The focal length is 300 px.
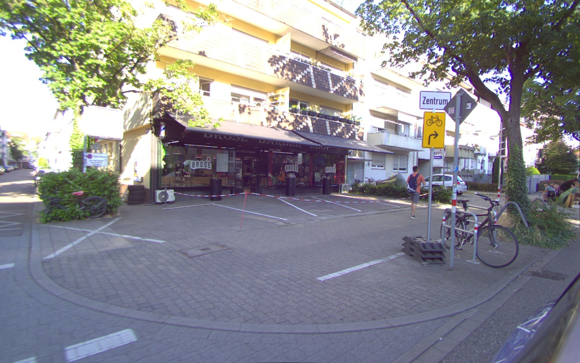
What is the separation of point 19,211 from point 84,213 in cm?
389

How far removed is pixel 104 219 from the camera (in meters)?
8.69

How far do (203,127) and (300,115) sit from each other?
7.22 m

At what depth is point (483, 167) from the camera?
3989 cm

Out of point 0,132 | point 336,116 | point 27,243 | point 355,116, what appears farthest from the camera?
point 0,132

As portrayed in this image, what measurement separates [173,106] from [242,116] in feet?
13.6

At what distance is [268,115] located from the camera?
14.9 meters

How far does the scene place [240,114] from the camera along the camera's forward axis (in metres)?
13.9

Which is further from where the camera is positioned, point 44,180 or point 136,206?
point 136,206

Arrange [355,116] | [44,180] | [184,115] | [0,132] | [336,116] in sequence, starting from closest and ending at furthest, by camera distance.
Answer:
[44,180], [184,115], [336,116], [355,116], [0,132]

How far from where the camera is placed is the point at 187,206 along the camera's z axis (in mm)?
11858

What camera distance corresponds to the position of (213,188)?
535 inches

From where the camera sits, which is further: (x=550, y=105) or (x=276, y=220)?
(x=550, y=105)

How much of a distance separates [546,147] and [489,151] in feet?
107

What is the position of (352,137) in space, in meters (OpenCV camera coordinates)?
(4.20, -2.45, 18.89)

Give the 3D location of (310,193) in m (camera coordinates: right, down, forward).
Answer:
(1.50, 0.87, 18.17)

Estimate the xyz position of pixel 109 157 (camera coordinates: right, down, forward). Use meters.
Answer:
(-11.73, -1.34, 19.95)

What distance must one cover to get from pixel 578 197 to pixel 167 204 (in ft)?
70.2

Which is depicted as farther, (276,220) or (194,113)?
(194,113)

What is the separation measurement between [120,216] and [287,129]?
8.55 m

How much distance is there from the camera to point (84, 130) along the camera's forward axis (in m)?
9.79

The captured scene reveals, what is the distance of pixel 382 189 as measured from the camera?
18271 millimetres

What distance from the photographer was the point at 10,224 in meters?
7.94
